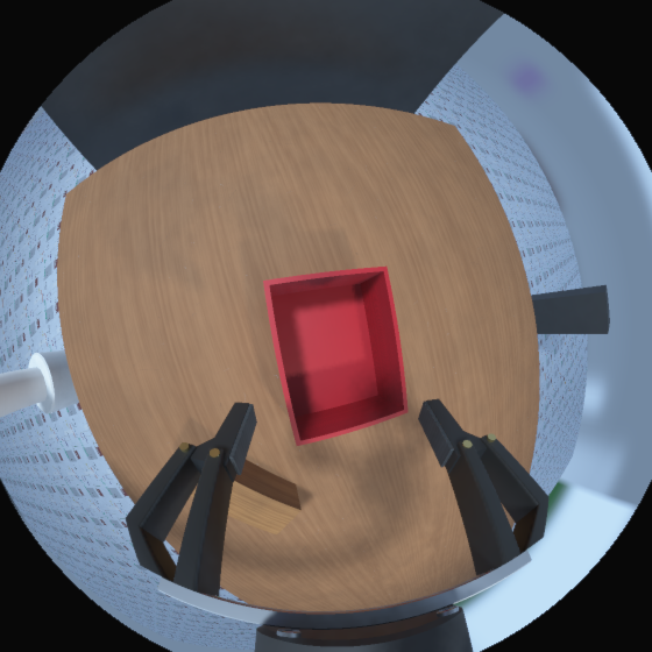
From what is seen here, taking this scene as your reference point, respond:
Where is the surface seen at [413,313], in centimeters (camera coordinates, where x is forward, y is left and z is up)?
(25.6, -10.6, 1.5)

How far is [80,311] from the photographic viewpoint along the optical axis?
15.9cm

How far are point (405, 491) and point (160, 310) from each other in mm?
397

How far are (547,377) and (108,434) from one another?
8.977 ft

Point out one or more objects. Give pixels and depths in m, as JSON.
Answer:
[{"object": "bin", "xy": [337, 351], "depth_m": 0.230}, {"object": "block", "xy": [263, 498], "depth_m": 0.164}]

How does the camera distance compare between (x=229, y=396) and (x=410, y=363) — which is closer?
(x=229, y=396)

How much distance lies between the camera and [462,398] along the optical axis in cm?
27.6

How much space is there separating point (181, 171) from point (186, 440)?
32.2 cm

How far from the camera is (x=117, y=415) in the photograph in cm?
17.0

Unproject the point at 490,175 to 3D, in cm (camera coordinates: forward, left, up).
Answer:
(124.1, -141.3, 129.3)

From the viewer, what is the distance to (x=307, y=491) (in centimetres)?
22.1

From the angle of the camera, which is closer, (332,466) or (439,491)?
(332,466)

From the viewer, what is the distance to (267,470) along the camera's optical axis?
0.692 feet

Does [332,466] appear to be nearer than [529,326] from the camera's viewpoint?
Yes

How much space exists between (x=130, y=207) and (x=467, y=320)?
48.2 centimetres

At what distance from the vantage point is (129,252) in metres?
0.180

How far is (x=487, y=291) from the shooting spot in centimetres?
29.4

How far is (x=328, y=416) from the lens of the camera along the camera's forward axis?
207mm
